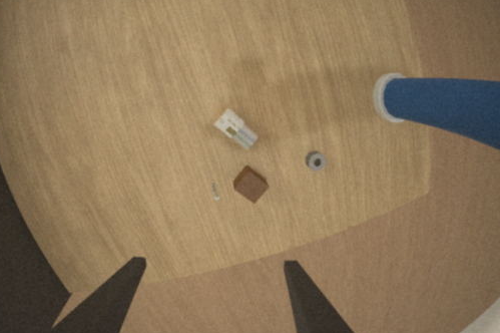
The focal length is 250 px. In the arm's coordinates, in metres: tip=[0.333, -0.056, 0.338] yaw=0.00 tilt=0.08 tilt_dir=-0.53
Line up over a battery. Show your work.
Battery: at (236, 129)
Spot straight below the gripper: (217, 141)
Offset right in the picture ≈ 0.028 m
Offset up in the picture ≈ 0.022 m
Picture right, in the arm's axes = (cos(yaw), sin(yaw)) = (cos(0.00), sin(0.00)) = (1.000, 0.000)
Picture up, in the arm's axes = (-sin(yaw), cos(yaw)) = (0.000, 1.000)
Move = offset right × picture right + offset up × picture up = 0.028 × (1.000, 0.000) + 0.022 × (0.000, 1.000) = (0.028, 0.022) m
Target = tip + move = (0.333, -0.056) + (0.028, 0.022) = (0.361, -0.034) m
Length of the move = √(0.028² + 0.022²) = 0.036 m
Already lined up (within 0.02 m)? 0.036 ≥ 0.02, so no
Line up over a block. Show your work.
Block: at (250, 184)
Spot straight below the gripper: (217, 141)
Offset right in the picture ≈ 0.047 m
Offset up in the picture ≈ -0.059 m
Picture right, in the arm's axes = (cos(yaw), sin(yaw)) = (cos(0.00), sin(0.00)) = (1.000, 0.000)
Picture up, in the arm's axes = (-sin(yaw), cos(yaw)) = (0.000, 1.000)
Move = offset right × picture right + offset up × picture up = 0.047 × (1.000, 0.000) + (-0.059) × (0.000, 1.000) = (0.047, -0.059) m
Target = tip + move = (0.333, -0.056) + (0.047, -0.059) = (0.380, -0.115) m
Length of the move = √(0.047² + (-0.059)²) = 0.075 m
Already lined up (within 0.02 m)? 0.075 ≥ 0.02, so no
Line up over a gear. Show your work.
Gear: at (318, 162)
Spot straight below the gripper: (217, 141)
Offset right in the picture ≈ 0.165 m
Offset up in the picture ≈ -0.036 m
Picture right, in the arm's axes = (cos(yaw), sin(yaw)) = (cos(0.00), sin(0.00)) = (1.000, 0.000)
Picture up, in the arm's axes = (-sin(yaw), cos(yaw)) = (0.000, 1.000)
Move = offset right × picture right + offset up × picture up = 0.165 × (1.000, 0.000) + (-0.036) × (0.000, 1.000) = (0.165, -0.036) m
Target = tip + move = (0.333, -0.056) + (0.165, -0.036) = (0.498, -0.092) m
Length of the move = √(0.165² + (-0.036)²) = 0.169 m
Already lined up (within 0.02 m)? 0.169 ≥ 0.02, so no
